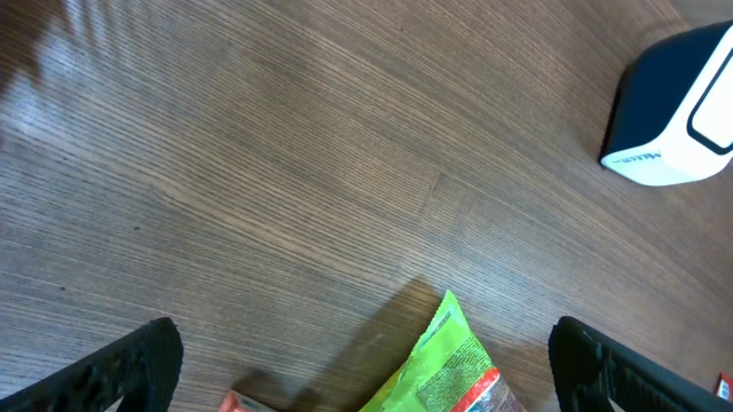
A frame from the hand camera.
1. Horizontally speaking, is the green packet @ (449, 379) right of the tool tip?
yep
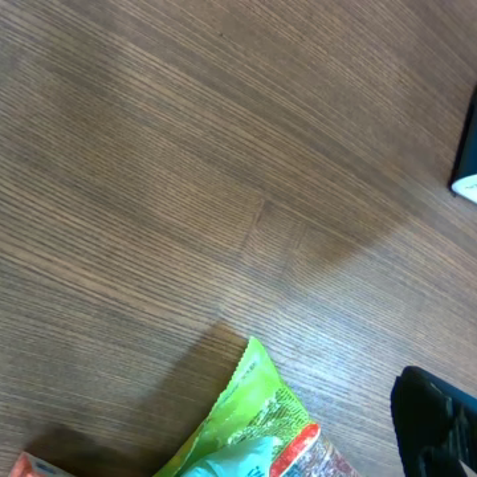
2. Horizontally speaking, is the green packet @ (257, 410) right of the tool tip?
yep
